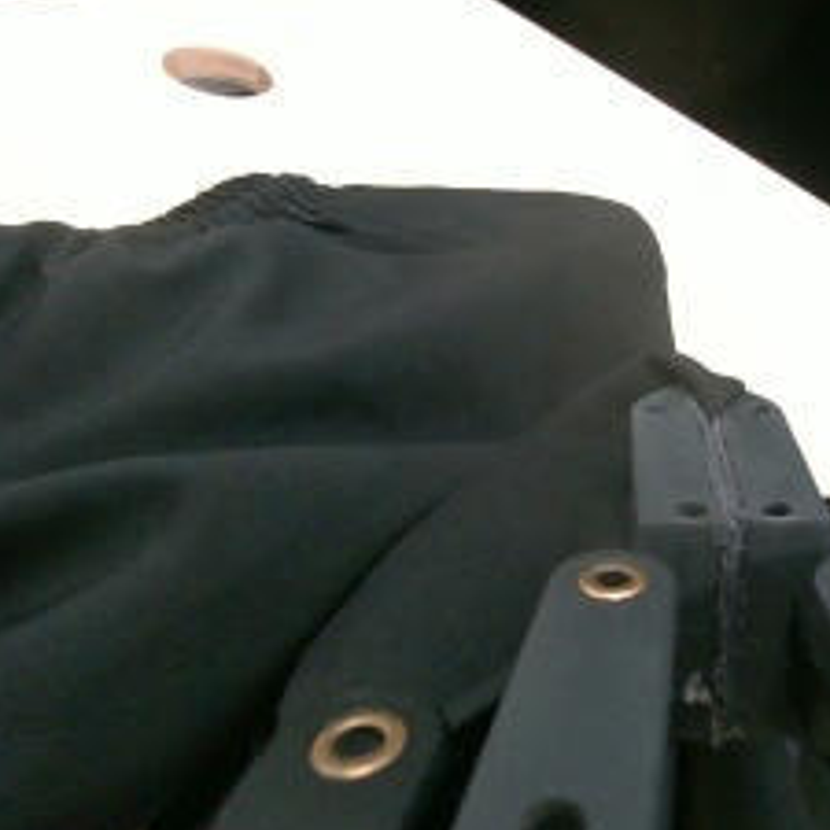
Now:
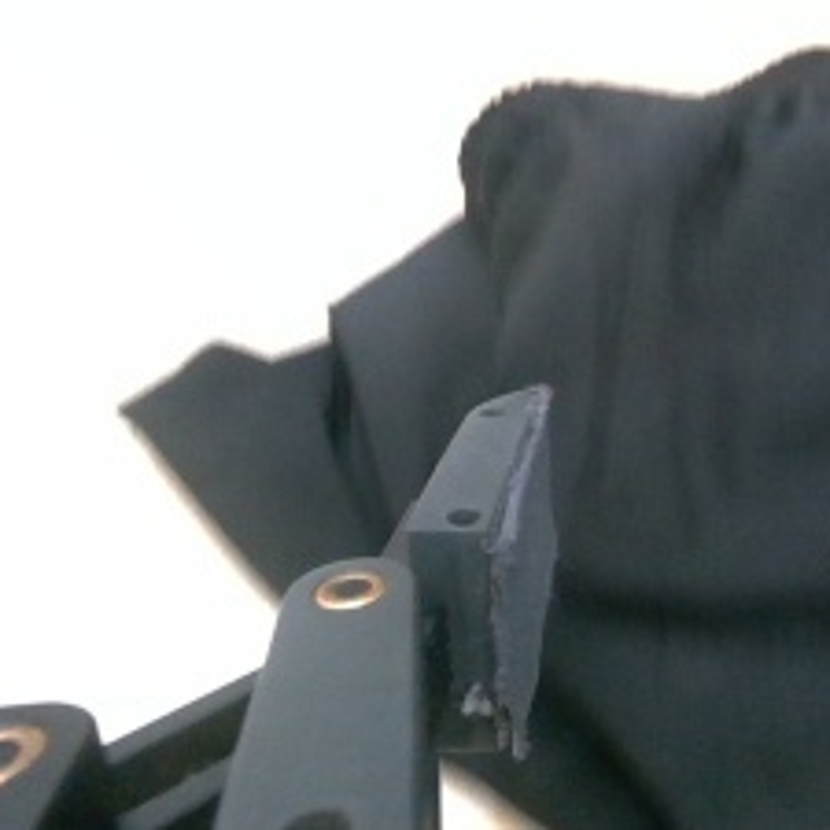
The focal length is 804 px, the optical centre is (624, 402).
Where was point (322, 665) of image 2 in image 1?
on the gripper
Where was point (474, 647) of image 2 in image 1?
on the gripper
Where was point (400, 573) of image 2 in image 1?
on the gripper
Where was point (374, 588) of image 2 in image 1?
on the gripper
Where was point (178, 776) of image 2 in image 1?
on the gripper
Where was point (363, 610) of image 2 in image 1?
on the gripper
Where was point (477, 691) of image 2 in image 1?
on the gripper
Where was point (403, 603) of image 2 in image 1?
on the gripper
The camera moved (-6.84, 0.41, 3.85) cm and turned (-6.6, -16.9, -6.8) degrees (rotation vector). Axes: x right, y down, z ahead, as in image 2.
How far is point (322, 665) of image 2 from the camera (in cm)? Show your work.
In image 1: it moves with the camera, so can't triangulate
Depth ≈ 6.1 cm
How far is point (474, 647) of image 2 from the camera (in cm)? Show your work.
In image 1: it moves with the camera, so can't triangulate
Depth ≈ 7.2 cm
